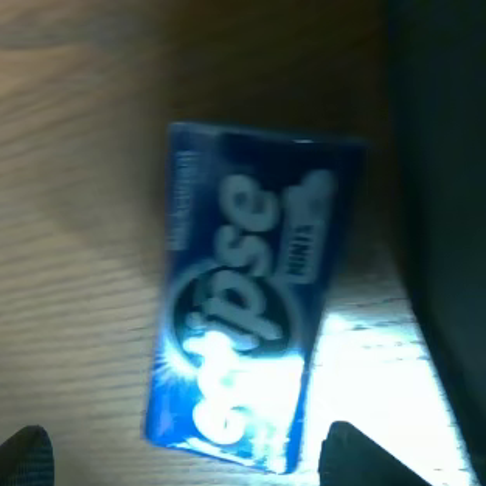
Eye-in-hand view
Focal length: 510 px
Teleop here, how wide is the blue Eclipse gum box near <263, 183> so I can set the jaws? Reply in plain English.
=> The breadth of the blue Eclipse gum box near <263, 183> is about 3 centimeters.
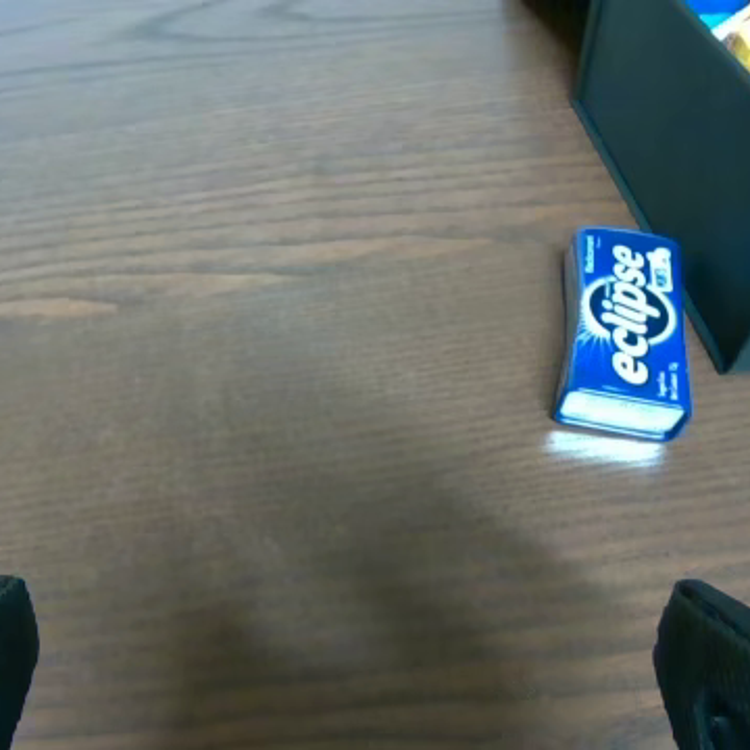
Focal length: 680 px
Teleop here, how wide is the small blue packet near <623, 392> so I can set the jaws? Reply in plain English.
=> The breadth of the small blue packet near <623, 392> is about 4 centimeters.
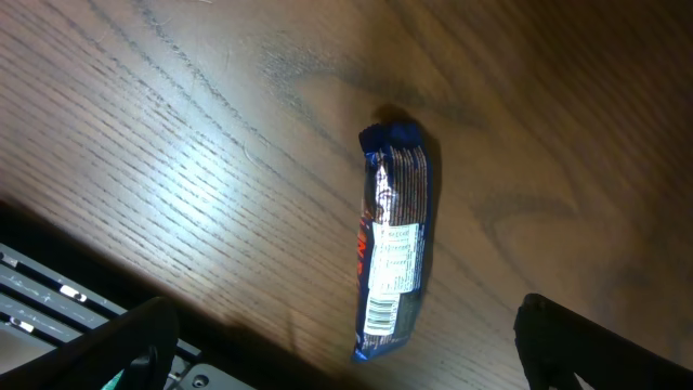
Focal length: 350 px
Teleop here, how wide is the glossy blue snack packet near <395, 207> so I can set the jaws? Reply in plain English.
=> The breadth of the glossy blue snack packet near <395, 207> is about 4 centimeters.
